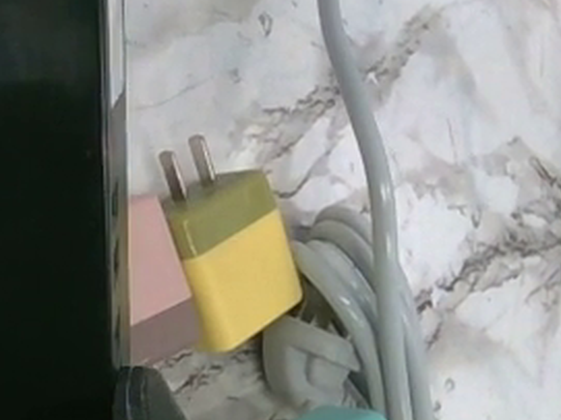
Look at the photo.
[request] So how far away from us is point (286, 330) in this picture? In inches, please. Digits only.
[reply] 11.4
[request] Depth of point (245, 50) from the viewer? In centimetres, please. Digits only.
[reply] 31.6
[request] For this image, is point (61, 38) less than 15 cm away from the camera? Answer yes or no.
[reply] yes
